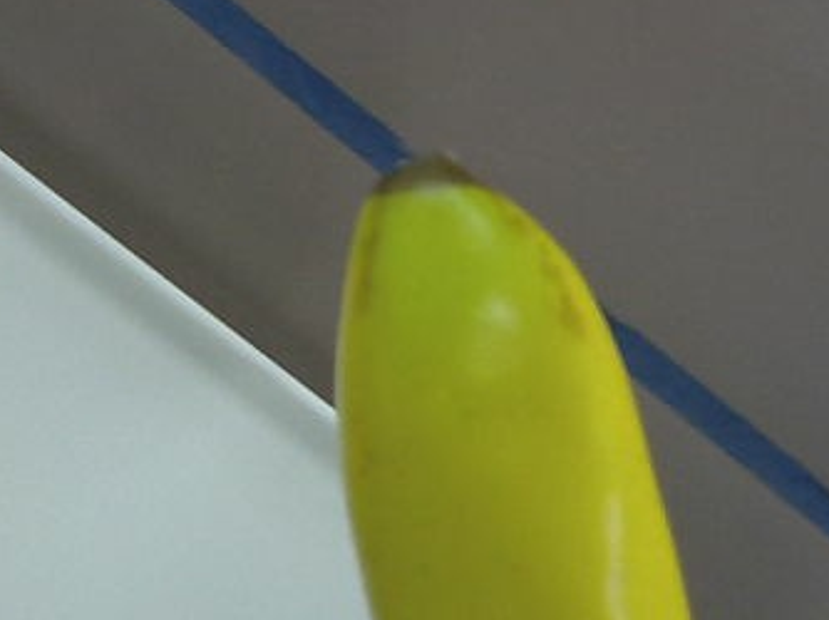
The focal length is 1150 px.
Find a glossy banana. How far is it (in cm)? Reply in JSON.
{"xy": [505, 504], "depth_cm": 15.2}
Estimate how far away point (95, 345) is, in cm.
26.8
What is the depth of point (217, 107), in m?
0.275
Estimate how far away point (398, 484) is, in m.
0.158
